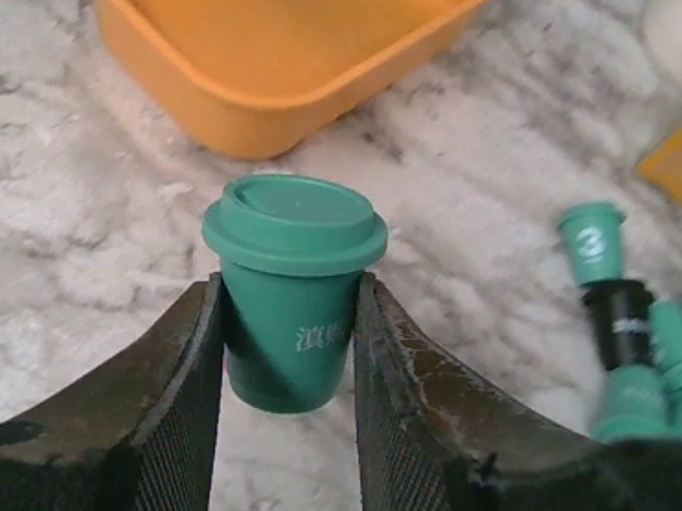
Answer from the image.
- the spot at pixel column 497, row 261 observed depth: 0.402 m
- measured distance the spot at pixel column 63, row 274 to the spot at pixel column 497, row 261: 0.226 m
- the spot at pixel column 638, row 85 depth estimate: 0.513 m
